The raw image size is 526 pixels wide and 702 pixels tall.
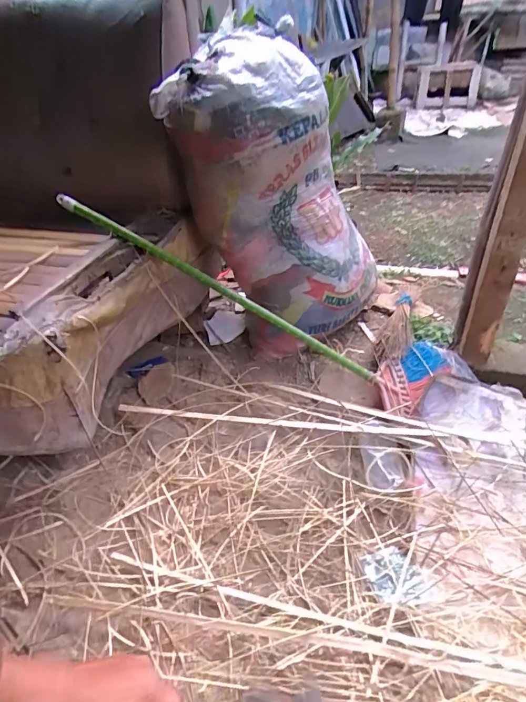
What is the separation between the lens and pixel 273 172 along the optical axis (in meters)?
0.849

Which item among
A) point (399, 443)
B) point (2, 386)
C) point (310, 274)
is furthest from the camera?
point (310, 274)

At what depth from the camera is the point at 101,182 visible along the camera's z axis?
1109 millimetres

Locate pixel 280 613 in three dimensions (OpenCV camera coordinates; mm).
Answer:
(25, 373, 594)

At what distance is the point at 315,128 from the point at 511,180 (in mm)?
408

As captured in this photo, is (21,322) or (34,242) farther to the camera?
(34,242)

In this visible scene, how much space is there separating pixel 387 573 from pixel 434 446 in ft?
0.920

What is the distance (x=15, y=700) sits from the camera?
1.199 feet

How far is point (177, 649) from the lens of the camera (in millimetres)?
561

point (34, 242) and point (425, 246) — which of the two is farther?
point (425, 246)

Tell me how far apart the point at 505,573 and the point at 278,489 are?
384 millimetres

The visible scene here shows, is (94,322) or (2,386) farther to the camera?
(94,322)

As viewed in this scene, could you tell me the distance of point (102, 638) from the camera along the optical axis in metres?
0.575

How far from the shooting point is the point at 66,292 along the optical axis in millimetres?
717

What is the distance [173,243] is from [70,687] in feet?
2.650

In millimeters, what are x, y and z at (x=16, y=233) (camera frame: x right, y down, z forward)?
(-552, -263, 934)

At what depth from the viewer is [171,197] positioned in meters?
1.031

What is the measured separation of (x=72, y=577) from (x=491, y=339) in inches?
39.01

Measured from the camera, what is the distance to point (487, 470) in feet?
2.587

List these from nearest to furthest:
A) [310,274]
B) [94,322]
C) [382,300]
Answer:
1. [94,322]
2. [310,274]
3. [382,300]

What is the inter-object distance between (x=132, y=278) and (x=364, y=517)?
65.0 cm

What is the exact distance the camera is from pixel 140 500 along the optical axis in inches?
28.64

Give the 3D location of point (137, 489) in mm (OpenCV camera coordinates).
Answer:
(-223, 245, 739)
